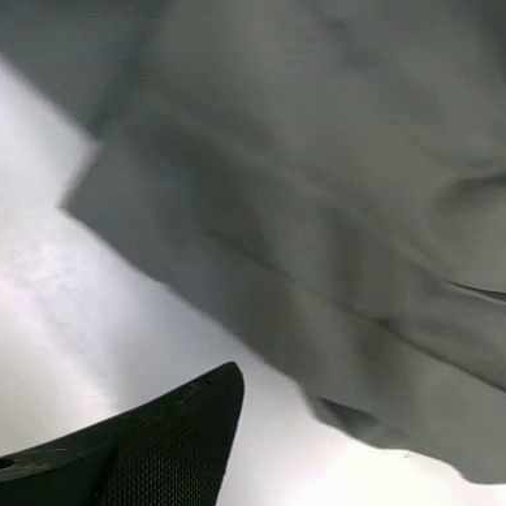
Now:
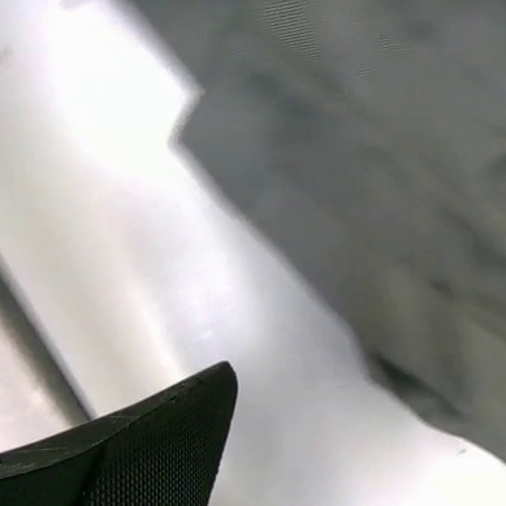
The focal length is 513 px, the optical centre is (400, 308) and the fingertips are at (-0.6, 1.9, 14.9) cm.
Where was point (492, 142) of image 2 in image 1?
[435, 173]
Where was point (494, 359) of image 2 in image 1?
[437, 378]
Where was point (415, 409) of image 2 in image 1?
[350, 431]
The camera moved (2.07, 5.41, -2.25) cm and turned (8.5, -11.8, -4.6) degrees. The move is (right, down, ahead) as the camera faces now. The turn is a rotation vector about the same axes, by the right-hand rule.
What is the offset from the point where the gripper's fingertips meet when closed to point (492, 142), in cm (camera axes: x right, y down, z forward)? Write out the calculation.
Match in image 1: (435, 173)
Lens distortion: small
With the camera's turn undone = (435, 173) rotated by (-8.5, 11.8, 4.6) degrees = (550, 256)
Shift in y = 256 - 142 = 114 px
Pixels from centre = 256 - 308 = -52 px
Depth = (focal length × move down - pixels from centre × move ahead) / shift = (513 × 5.41 - (-52) × (-2.25)) / 114 = (2775.33 - 117) / 114 = 2658.33 / 114 = 23.3 cm
Right of the camera = (x - centre x) × depth / focal length = (492 - 400) × 23.3 / 513 = 4.2 cm
Down from the camera = (y - centre y) × depth / focal length = (142 - 308) × 23.3 / 513 = -7.5 cm
From the fingertips = (right, down, depth) - fingertips = (4.2, -7.5, 23.3) - (-0.6, 1.9, 14.9) = (4.8, -9.4, 8.4) cm
Between the fingers? no
